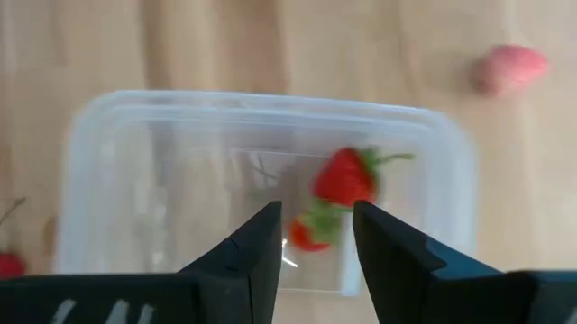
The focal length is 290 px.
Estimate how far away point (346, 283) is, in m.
0.168
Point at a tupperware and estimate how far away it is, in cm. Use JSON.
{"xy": [162, 171], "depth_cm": 17.1}
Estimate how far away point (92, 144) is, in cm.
17.2
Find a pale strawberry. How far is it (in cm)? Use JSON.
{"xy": [509, 67], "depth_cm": 15.2}
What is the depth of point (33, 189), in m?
0.172
